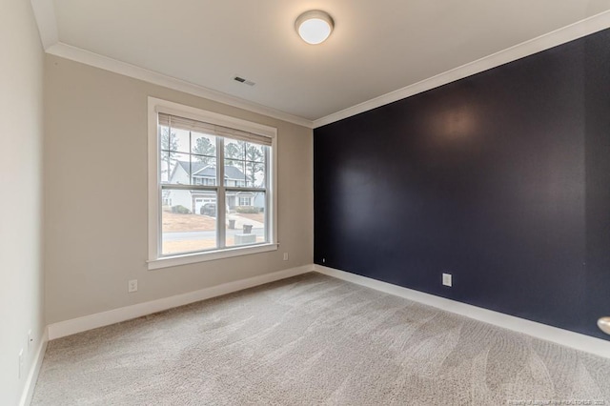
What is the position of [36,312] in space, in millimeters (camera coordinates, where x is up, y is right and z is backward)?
(-818, -2011, -1899)

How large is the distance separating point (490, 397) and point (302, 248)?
9.90ft

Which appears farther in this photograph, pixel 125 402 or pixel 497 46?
pixel 497 46

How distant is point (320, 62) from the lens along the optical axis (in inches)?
101

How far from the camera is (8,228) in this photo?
1283mm

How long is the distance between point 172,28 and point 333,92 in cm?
188

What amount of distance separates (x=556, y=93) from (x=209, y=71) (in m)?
3.26

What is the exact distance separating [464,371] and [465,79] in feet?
8.91

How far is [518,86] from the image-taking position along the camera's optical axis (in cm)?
235

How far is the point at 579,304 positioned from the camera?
2.05 m

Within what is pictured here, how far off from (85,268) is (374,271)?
3254 millimetres

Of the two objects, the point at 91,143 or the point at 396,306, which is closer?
the point at 91,143

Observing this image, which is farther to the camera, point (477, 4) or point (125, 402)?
point (477, 4)

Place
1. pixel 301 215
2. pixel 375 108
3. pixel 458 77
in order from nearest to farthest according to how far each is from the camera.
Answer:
pixel 458 77 → pixel 375 108 → pixel 301 215

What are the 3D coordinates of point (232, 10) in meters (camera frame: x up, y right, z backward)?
(1.43, -0.54, -1.89)

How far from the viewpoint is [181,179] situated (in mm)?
3053

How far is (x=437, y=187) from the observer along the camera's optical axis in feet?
9.55

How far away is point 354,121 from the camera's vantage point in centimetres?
381

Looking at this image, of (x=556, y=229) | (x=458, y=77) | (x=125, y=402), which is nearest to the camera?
(x=125, y=402)

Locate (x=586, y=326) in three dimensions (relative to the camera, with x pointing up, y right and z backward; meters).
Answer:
(-0.98, 2.24, -2.02)

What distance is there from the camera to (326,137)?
424 cm

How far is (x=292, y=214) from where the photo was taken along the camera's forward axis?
4164mm

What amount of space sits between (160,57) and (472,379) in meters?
3.72
